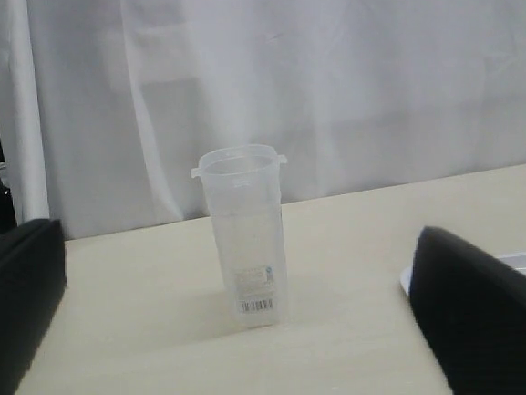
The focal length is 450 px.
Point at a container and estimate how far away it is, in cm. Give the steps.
Position in the image: (245, 239)
Endpoints: (239, 146), (239, 321)
Size in pixels = 321 - 146 = 175 px
Actual size ~ 17.5 cm
Distance from the camera = focal length * actual size / size in pixels = 450 * 17.5 / 175 = 45.0 cm
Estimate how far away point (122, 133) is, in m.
0.635
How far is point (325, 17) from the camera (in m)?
0.620
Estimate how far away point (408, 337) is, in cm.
41.1
